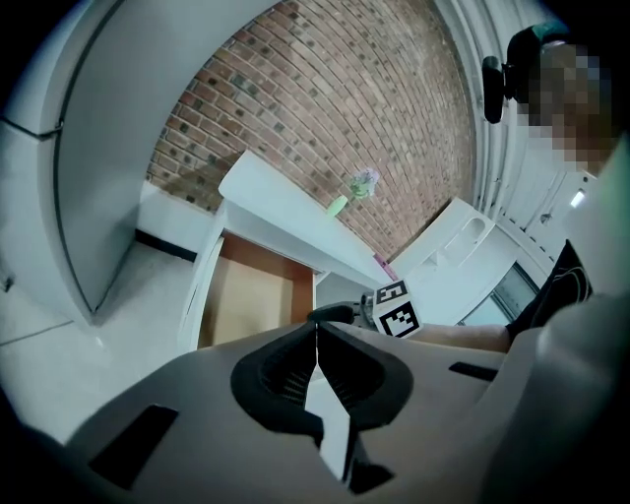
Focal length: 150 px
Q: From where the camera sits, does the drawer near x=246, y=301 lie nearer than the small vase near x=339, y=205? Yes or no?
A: yes
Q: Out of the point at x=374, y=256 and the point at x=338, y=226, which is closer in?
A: the point at x=338, y=226
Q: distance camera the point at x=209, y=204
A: ~71.1 cm
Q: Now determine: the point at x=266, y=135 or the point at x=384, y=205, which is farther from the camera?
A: the point at x=384, y=205
